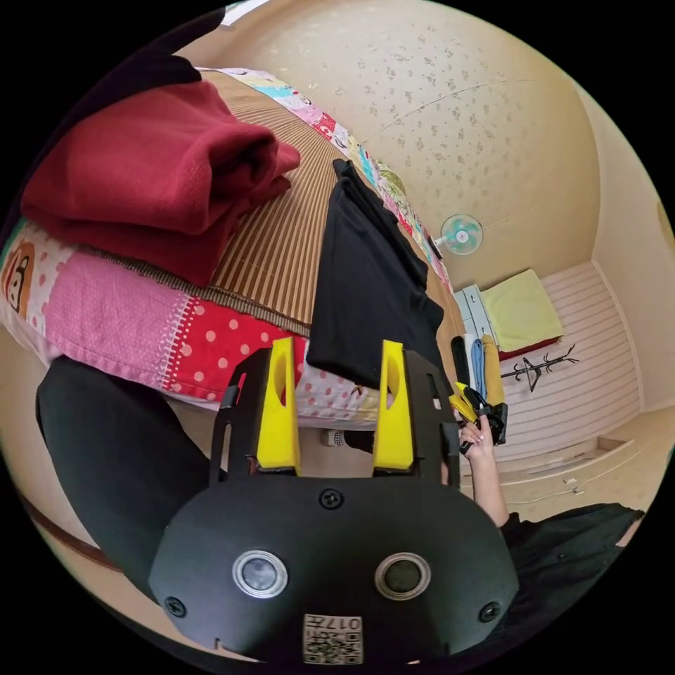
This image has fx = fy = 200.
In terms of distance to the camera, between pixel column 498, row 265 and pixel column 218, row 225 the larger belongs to pixel column 498, row 265.
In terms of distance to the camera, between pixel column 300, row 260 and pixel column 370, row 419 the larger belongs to pixel column 370, row 419.
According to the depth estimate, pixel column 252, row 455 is 2.4 in from the camera.
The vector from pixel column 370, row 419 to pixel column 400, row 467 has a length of 10.5 in.
